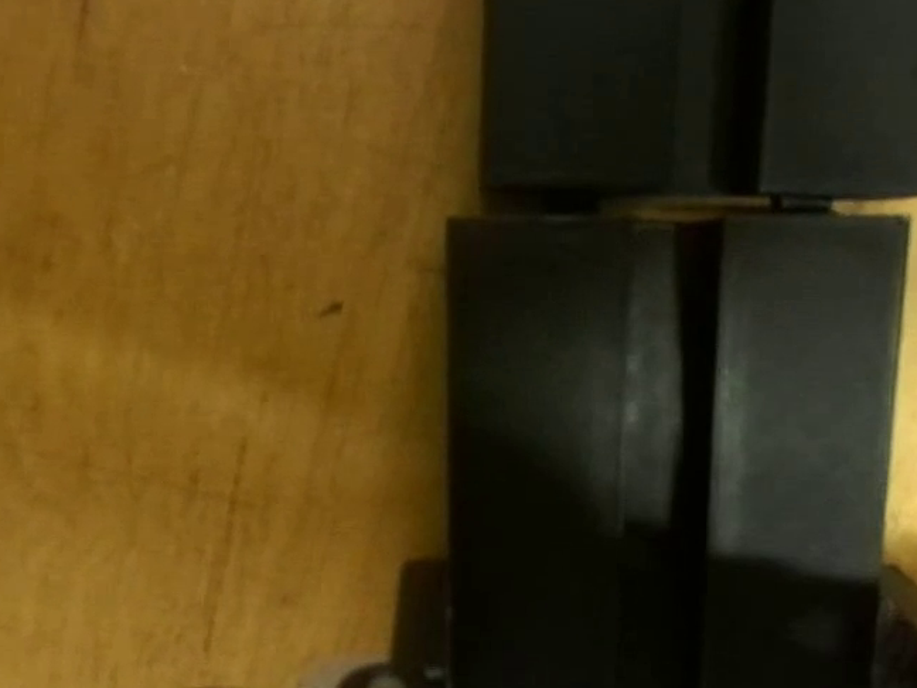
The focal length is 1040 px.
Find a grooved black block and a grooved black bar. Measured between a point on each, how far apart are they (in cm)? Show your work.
Grooved black block: pixel (692, 78), depth ≈ 14.0 cm
Grooved black bar: pixel (812, 266), depth ≈ 13.7 cm
Gap in the image plane ≈ 3.0 cm
Depth gap = 14.0 - 13.7 = 0.3 cm
Distance = sqrt(gap in the image plane^2 + depth gap^2) = sqrt(3.0^2 + 0.3^2) = 3.0 cm
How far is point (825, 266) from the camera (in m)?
0.137
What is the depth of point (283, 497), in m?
0.163
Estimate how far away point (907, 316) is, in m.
0.163
